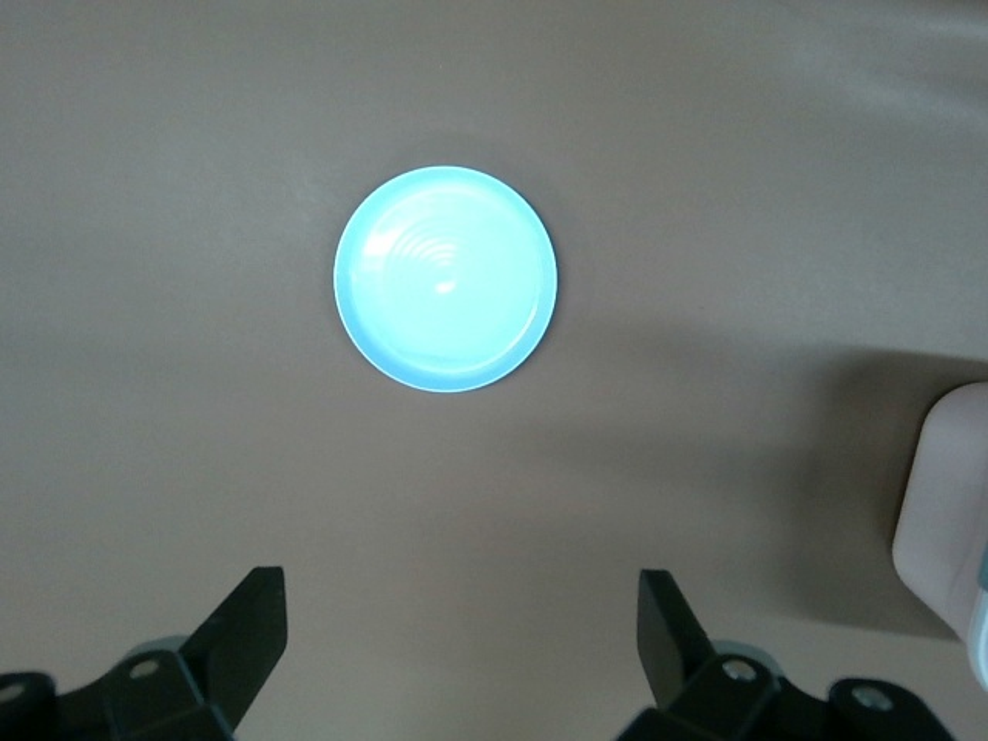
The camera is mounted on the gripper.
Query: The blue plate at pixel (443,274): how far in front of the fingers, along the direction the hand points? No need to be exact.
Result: Roughly 14 inches.
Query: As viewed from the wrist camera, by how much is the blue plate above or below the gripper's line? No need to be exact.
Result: It's 5 inches up.
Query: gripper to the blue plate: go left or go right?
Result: From what I can see, left.
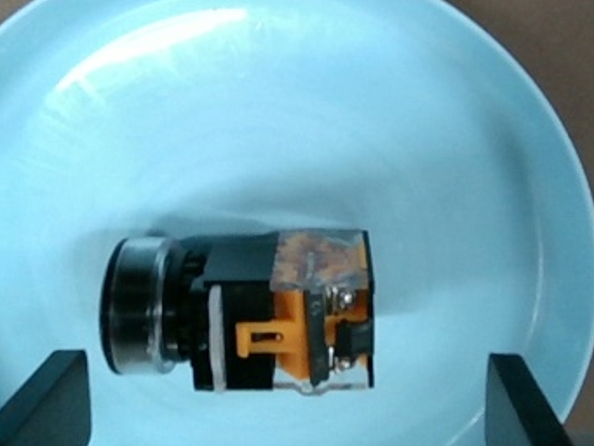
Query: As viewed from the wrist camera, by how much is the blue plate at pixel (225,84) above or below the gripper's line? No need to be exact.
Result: It's 3 inches up.
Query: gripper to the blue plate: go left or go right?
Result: From what I can see, left.
